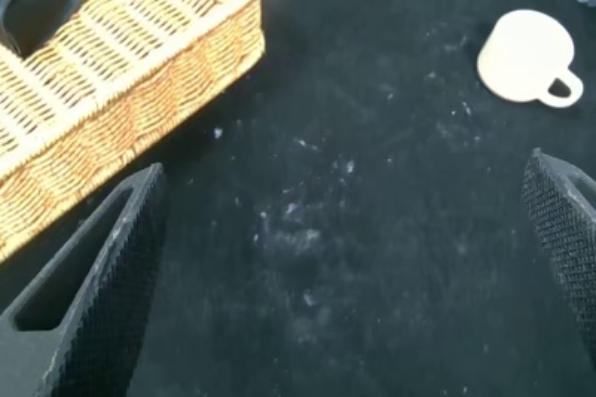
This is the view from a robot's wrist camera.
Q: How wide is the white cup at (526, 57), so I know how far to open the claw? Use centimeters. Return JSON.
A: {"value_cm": 5.9}
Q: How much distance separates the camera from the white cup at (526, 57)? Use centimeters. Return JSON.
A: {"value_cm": 32.7}
